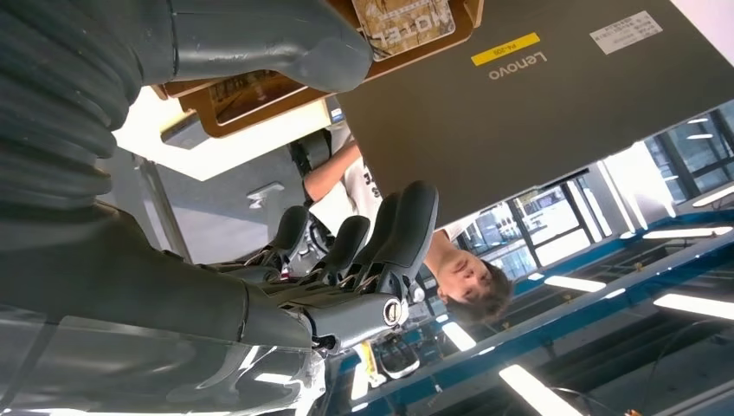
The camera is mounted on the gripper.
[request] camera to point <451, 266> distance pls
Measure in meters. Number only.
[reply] 1.070
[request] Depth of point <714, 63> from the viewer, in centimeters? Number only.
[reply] 36.3
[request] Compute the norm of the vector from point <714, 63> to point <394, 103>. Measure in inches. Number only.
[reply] 12.4
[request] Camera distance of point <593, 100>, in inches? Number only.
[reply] 14.0
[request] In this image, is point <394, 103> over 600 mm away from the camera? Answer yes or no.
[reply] No
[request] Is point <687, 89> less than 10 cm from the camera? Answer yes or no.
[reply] No
